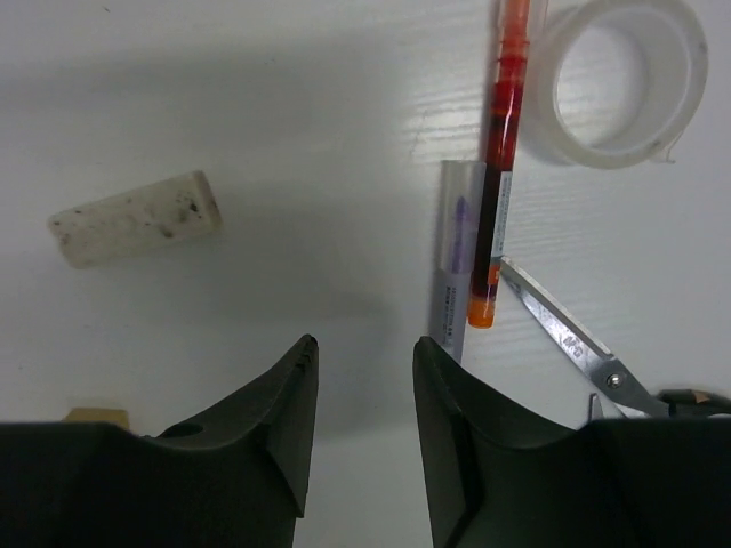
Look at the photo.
With the camera looking straight north, which compass direction, east or west, leads from the white tape roll at (666, 29) toward the pen at (463, 177)?
Options: west | east
Answer: west
Which side of the pen at (463, 177) would I tap, left or right as seen in the image, to move it farther from the white tape roll at (666, 29)?
Options: right | left
Answer: right
